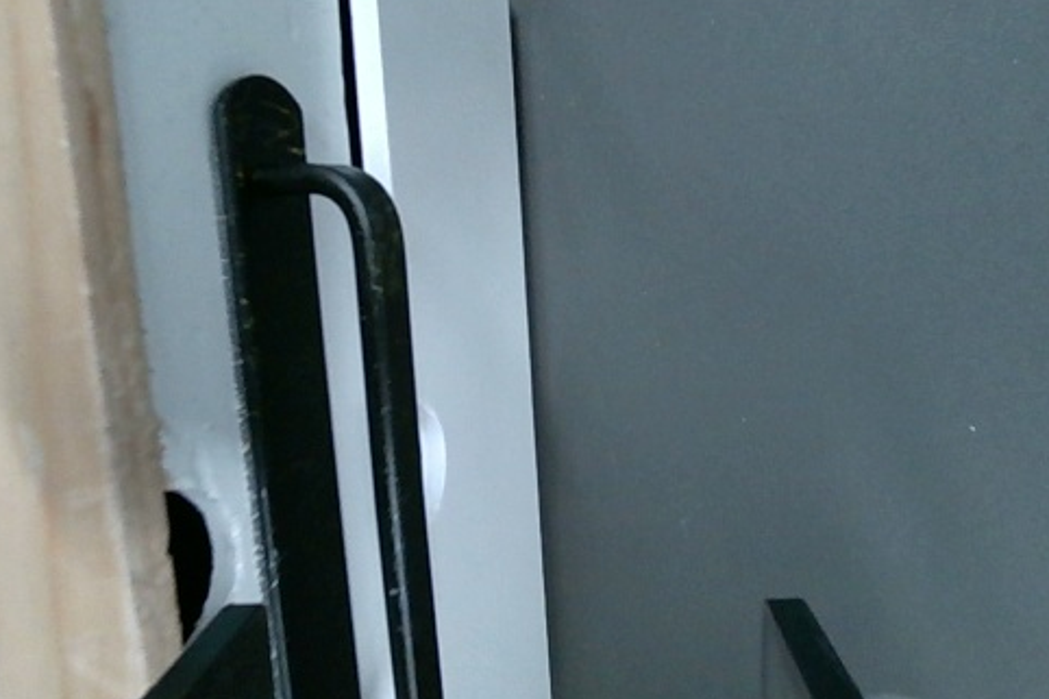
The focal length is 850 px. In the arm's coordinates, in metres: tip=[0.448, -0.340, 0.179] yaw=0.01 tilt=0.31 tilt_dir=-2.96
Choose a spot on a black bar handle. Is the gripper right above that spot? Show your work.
Black bar handle: at (397, 482)
Going straight down, the gripper lands at: (688, 427)
Gap right in the picture ~ -0.039 m
Gap up in the picture ~ 0.025 m, after correcting for the viewing angle (in raw pixels, the point is below the landing spot)
Picture right, in the arm's axes = (cos(yaw), sin(yaw)) = (cos(0.01), sin(0.01)) = (1.000, 0.010)
Picture up, in the arm's axes = (-sin(yaw), cos(yaw)) = (-0.010, 1.000)
Move = gap right * picture right + gap up * picture up = -0.039 * (1.000, 0.010) + 0.025 * (-0.010, 1.000) = (-0.039, 0.025) m
Target = tip + move = (0.448, -0.340) + (-0.039, 0.025) = (0.409, -0.315) m
Length of the move = sqrt((-0.039)**2 + 0.025**2) = 0.046 m
Lined up (within 0.02 m)? 0.046 >= 0.02, so no
